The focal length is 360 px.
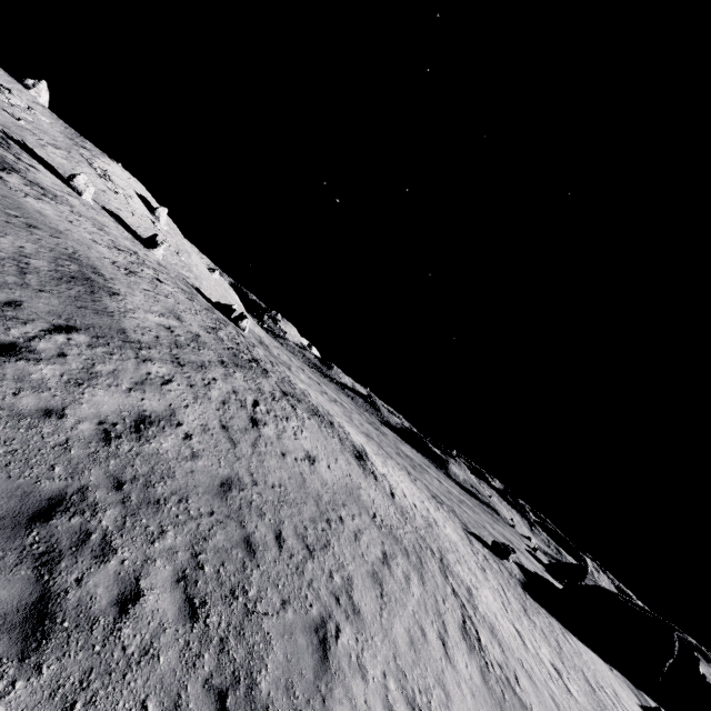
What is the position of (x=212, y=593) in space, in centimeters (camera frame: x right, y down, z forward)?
(-261, 436, 650)

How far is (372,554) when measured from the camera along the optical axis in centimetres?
1245

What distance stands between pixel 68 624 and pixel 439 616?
39.6 feet

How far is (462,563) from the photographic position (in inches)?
839

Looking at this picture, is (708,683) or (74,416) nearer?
(74,416)

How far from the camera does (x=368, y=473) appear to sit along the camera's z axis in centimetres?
2150

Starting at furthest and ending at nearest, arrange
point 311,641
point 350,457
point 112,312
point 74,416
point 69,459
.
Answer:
point 350,457 → point 112,312 → point 74,416 → point 311,641 → point 69,459

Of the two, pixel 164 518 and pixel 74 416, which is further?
pixel 74 416

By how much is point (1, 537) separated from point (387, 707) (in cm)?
771

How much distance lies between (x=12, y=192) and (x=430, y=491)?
1581 inches

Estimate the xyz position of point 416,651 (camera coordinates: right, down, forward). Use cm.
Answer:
(167, 818, 982)

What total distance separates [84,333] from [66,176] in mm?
42032

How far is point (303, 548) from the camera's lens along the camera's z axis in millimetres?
9602

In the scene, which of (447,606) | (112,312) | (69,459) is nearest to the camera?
(69,459)

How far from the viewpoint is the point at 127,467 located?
7570 mm

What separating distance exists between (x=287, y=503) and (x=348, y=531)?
2.95m

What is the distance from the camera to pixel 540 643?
20719 mm

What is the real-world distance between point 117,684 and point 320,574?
5360 mm

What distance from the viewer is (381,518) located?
16141 millimetres

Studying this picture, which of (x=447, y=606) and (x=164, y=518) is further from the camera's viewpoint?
(x=447, y=606)

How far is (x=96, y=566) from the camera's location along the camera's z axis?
5.50m

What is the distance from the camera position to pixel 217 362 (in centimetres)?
1741

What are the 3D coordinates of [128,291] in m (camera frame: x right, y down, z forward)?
(-10.56, -2.97, 16.53)
